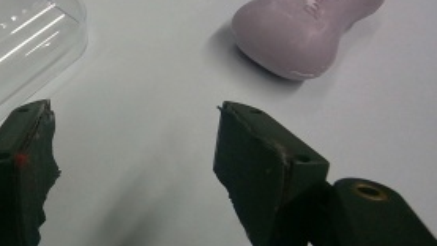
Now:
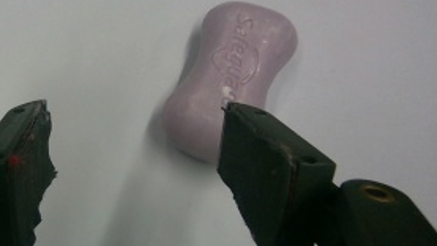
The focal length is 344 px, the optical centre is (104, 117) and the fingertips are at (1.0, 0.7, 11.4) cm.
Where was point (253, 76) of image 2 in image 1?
out of view
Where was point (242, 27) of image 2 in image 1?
out of view
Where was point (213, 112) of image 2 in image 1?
[295, 12]
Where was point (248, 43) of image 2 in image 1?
out of view
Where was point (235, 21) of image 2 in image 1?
out of view
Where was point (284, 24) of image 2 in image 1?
out of view
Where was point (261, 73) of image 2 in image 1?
out of view
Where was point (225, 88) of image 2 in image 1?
out of view
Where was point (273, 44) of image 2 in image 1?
out of view
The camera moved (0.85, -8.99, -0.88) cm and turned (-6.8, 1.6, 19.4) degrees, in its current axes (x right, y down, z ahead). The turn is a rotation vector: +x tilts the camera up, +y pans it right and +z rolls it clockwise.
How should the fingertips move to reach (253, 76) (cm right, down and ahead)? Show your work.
Match in image 1: out of view, so can't triangulate
Depth by eye ≈ 16.5 cm
Right of the camera = (x − centre x) × depth ÷ focal length = (253 − 104) × 16.5 ÷ 344 = 7.1 cm
Down from the camera = (y − centre y) × depth ÷ focal length = (76 − 117) × 16.5 ÷ 344 = -2.0 cm
Offset = (right, down, depth) − fingertips = (7.1, -2.0, 16.5) − (1.0, 0.7, 11.4) = (6.1, -2.7, 5.1) cm
Between the fingers? no
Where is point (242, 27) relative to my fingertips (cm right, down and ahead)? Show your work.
Match in image 1: out of view, so can't triangulate
Depth by eye ≈ 17.6 cm
Right of the camera = (x − centre x) × depth ÷ focal length = (242 − 104) × 17.6 ÷ 344 = 7.1 cm
Down from the camera = (y − centre y) × depth ÷ focal length = (27 − 117) × 17.6 ÷ 344 = -4.6 cm
Offset = (right, down, depth) − fingertips = (7.1, -4.6, 17.6) − (1.0, 0.7, 11.4) = (6.1, -5.3, 6.2) cm
Between the fingers? no
